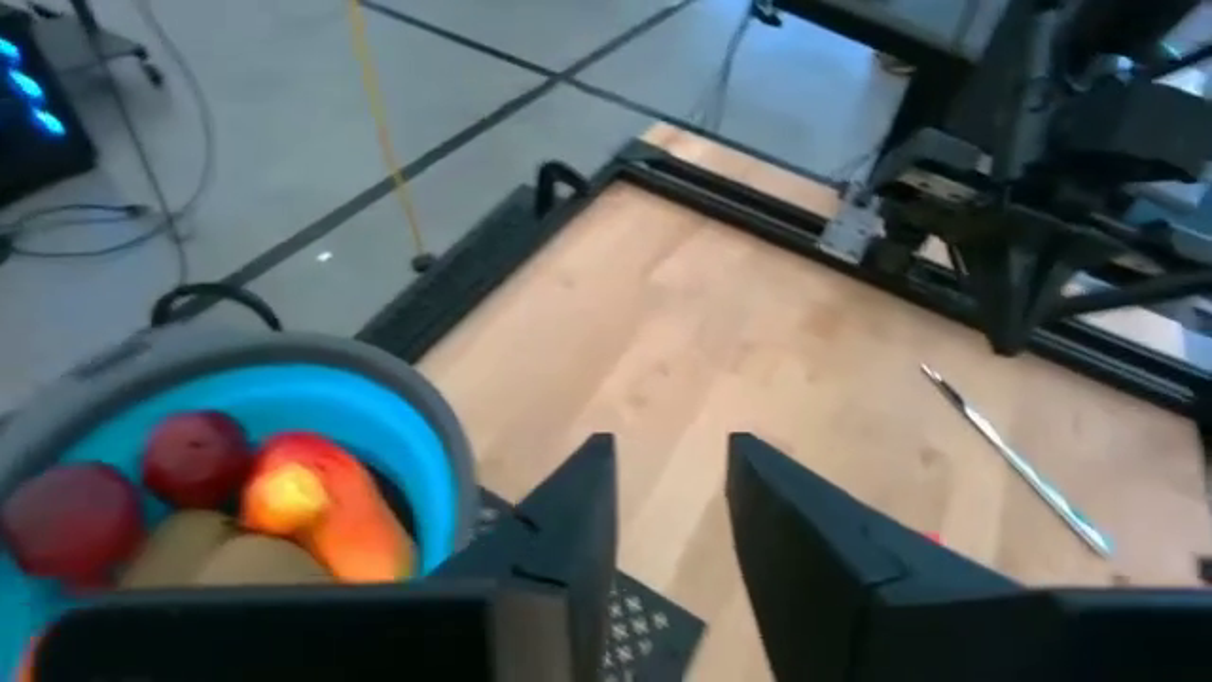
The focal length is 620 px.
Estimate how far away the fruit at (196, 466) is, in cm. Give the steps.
Physical size ≈ 4.4 cm
Edge pixels: (196, 412), (196, 508)
Size in pixels = 508 − 412 = 96 px
Depth = focal length × physical size / size in pixels = 620 × 4.4 / 96 = 28.4 cm
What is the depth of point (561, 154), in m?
2.457
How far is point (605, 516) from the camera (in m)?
0.081
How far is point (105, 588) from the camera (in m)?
0.250
